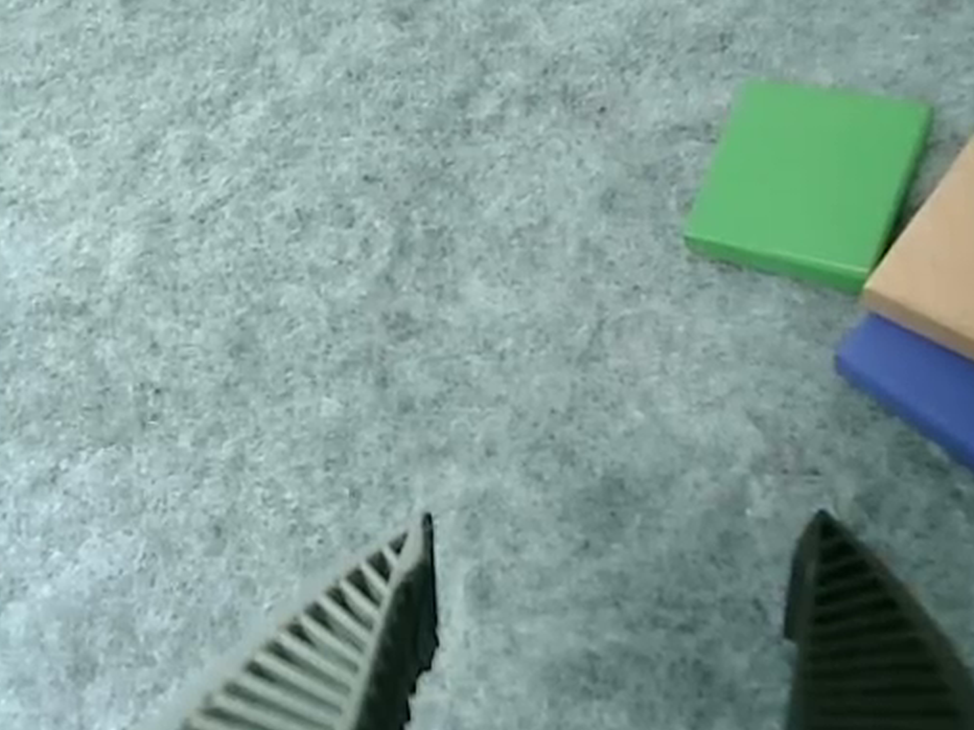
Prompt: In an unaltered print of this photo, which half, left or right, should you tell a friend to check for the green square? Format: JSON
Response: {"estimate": "right"}

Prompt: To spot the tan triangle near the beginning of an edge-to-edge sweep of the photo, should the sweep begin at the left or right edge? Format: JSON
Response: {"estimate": "right"}

